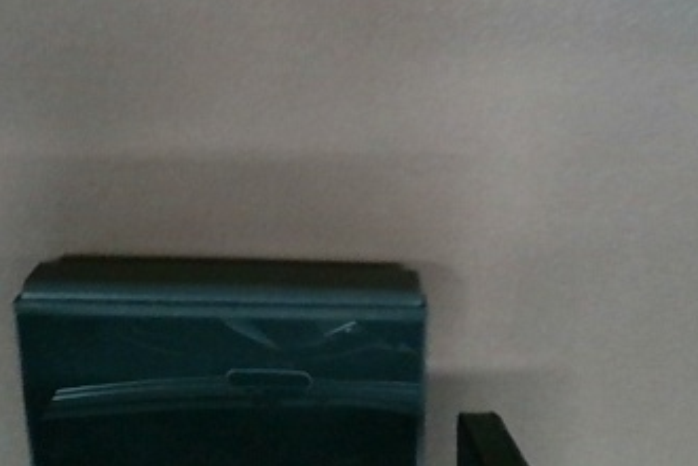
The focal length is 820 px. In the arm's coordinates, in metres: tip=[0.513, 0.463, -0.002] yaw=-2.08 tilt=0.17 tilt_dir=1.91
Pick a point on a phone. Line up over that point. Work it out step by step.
Phone: pixel (223, 447)
Going straight down, the gripper lands at: (217, 430)
Gap right in the image ~ 0.005 m
Gap up in the image ~ 0.014 m (measured in the arm's xy plane; from this camera angle, the point appears below the landing spot)
Image right, in the arm's axes = (cos(yaw), sin(yaw)) = (cos(-2.08), sin(-2.08)) = (-0.487, -0.873)
Image up, in the arm's axes = (-sin(yaw), cos(yaw)) = (0.873, -0.487)
Move = gap right * image right + gap up * image up = 0.005 * (-0.487, -0.873) + 0.014 * (0.873, -0.487) = (0.010, -0.011) m
New position = tip + move = (0.513, 0.463) + (0.010, -0.011) = (0.523, 0.452) m
Distance to move = sqrt(0.010**2 + (-0.011)**2) = 0.015 m
Lined up before the move (within 0.02 m)? 0.015 < 0.02, so yes
